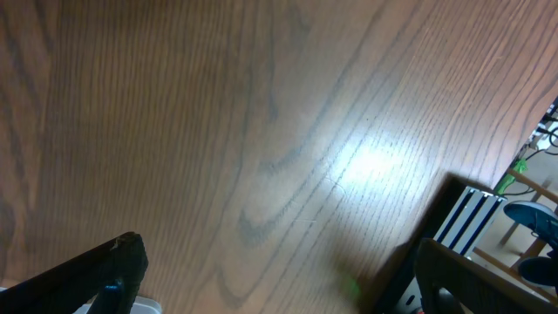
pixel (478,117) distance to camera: 28.6 centimeters
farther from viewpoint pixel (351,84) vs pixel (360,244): pixel (360,244)
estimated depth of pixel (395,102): 26.7 centimeters
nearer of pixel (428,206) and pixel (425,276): pixel (425,276)
